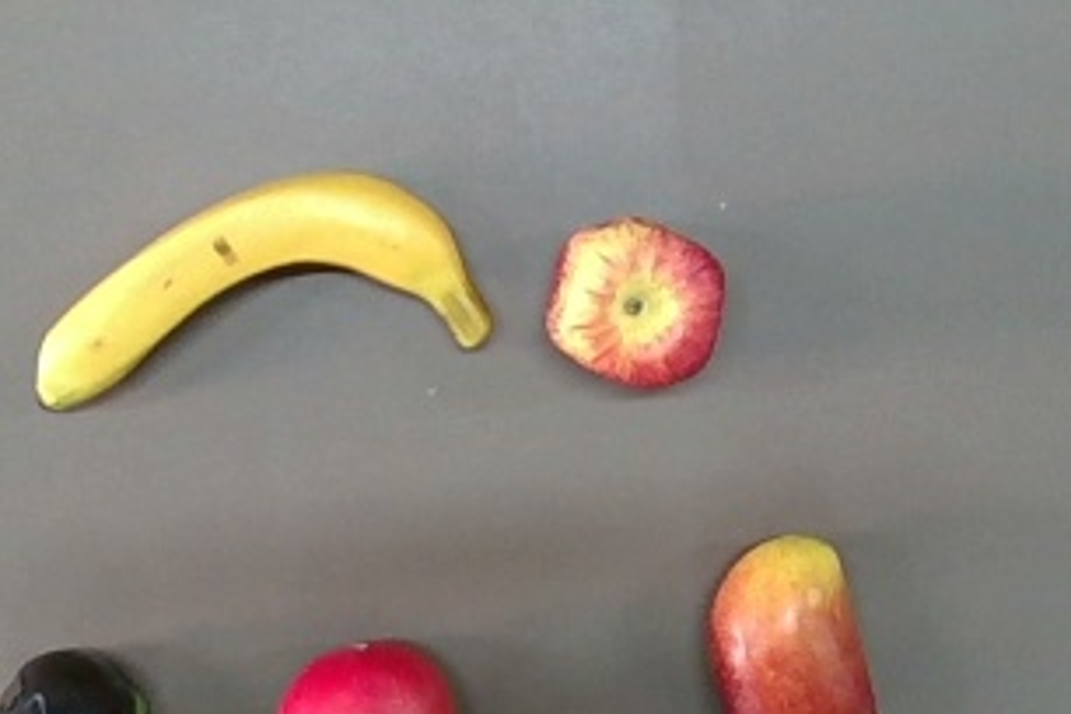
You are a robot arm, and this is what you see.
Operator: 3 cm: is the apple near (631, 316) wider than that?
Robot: yes
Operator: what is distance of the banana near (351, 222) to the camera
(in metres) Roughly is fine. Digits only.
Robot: 0.54
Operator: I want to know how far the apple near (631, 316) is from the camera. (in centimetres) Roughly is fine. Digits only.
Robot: 52
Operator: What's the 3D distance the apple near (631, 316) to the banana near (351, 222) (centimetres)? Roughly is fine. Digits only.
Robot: 12
